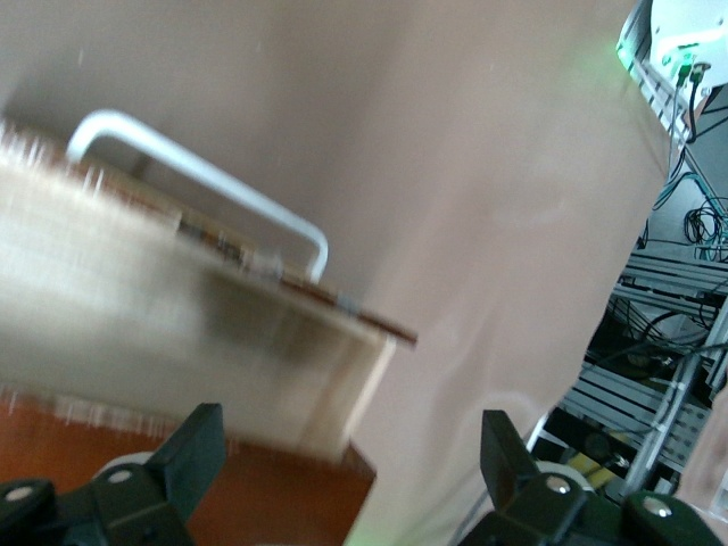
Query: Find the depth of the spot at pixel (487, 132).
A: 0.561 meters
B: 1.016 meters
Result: A
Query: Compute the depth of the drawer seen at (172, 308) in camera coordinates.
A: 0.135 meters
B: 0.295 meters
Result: B
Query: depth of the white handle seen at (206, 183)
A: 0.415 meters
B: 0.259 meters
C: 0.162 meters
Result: A
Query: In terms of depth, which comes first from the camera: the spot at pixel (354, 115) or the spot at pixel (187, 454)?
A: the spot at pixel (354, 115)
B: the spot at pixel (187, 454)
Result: B
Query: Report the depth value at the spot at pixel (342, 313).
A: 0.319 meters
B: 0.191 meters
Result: A
